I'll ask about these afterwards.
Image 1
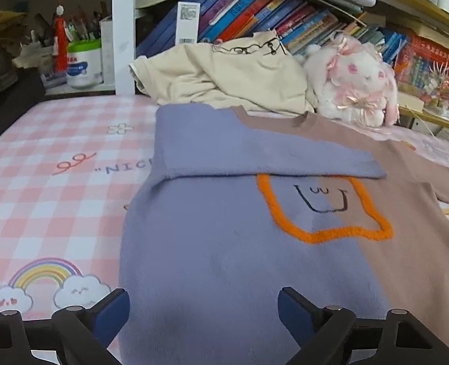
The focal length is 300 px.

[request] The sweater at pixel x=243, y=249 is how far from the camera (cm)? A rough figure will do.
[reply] 24cm.
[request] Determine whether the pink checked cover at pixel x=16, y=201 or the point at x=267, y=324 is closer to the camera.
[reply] The point at x=267, y=324.
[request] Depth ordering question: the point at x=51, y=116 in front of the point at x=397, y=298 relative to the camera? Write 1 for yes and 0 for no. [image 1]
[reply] 0
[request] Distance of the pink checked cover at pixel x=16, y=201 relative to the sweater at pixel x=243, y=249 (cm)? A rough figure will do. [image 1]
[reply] 24cm.
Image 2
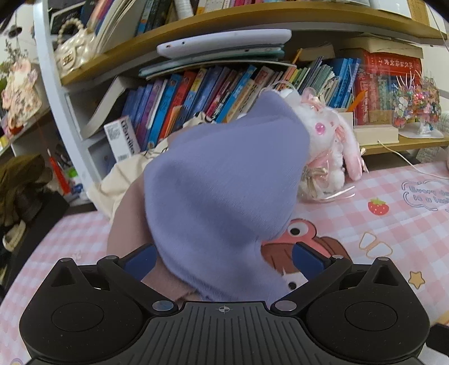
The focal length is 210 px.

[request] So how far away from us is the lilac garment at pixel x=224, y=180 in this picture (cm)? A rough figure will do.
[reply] 18cm.
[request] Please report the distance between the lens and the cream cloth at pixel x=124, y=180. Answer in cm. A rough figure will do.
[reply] 38cm.
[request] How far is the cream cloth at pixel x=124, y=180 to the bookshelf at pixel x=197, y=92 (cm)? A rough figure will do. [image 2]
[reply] 23cm.
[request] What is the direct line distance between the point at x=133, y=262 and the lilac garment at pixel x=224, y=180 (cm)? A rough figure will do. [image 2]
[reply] 11cm.
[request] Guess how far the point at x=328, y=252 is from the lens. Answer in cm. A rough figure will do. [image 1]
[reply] 24cm.
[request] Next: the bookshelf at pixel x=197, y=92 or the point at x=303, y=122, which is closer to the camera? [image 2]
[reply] The point at x=303, y=122.
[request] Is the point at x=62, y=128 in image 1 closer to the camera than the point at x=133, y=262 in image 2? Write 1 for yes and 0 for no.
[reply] 0
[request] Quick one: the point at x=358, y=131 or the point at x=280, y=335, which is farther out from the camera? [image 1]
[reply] The point at x=358, y=131.
